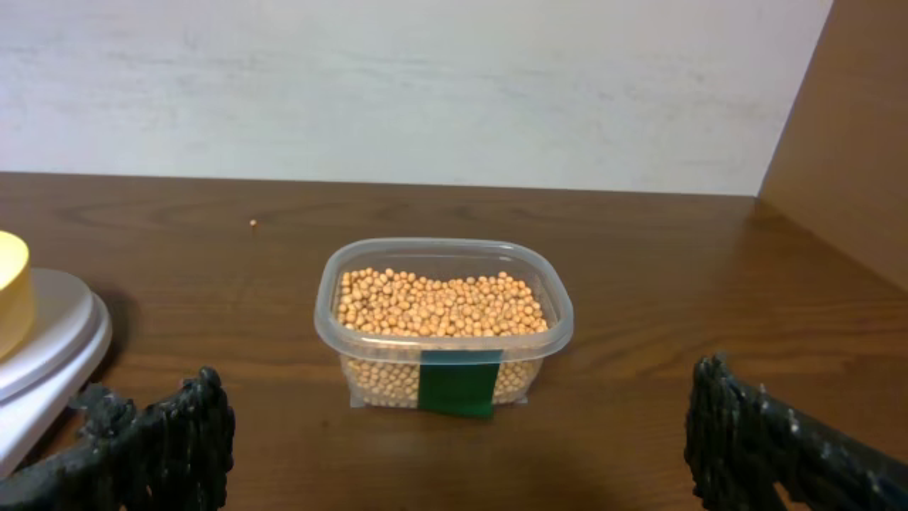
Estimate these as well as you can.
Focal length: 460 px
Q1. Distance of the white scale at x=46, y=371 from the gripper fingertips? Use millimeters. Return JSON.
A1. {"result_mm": 291}

